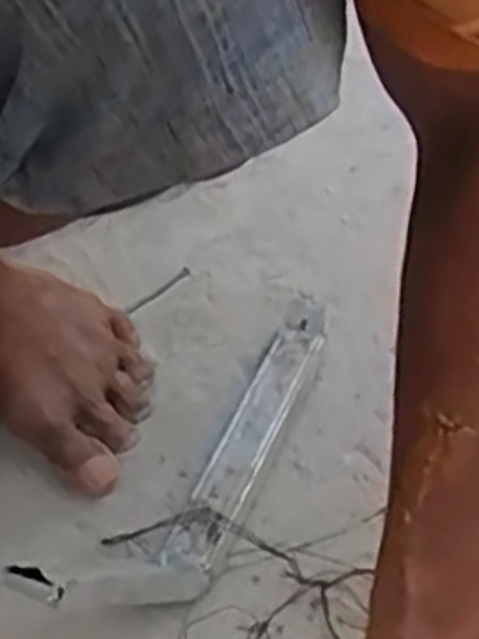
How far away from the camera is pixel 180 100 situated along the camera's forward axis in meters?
0.24

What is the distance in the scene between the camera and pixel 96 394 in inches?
21.27

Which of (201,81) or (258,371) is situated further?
(258,371)

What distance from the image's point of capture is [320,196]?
0.66 metres

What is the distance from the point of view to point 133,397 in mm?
550

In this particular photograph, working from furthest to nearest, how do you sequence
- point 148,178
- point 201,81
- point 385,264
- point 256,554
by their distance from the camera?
point 385,264 > point 256,554 > point 148,178 > point 201,81

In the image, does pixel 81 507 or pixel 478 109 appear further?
pixel 81 507

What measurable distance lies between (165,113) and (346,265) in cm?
39.3

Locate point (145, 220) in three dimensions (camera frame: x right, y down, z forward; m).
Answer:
(-0.063, -0.066, 0.641)

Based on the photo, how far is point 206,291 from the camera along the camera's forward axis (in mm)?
607

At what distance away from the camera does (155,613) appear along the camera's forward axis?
472 millimetres

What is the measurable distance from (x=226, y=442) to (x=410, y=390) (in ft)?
0.71

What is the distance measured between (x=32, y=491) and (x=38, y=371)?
2.62 inches

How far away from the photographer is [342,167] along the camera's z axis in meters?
0.67

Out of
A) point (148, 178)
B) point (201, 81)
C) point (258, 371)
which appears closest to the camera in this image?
point (201, 81)

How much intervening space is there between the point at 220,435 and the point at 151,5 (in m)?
0.34

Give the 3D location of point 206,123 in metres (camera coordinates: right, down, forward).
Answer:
(-0.008, -0.049, 0.242)

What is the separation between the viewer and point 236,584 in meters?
0.49

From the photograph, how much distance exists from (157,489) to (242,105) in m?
0.32

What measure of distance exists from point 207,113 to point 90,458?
313 mm

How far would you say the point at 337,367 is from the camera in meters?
0.59

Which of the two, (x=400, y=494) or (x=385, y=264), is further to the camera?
(x=385, y=264)

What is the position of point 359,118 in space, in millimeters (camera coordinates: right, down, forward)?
(85, -143, 688)
